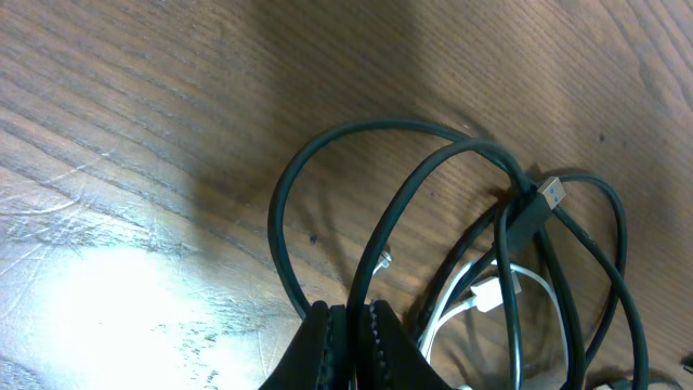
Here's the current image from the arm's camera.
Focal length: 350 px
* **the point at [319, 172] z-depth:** 5.7 inches
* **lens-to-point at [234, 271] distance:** 5.4 inches
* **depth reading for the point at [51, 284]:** 4.6 inches
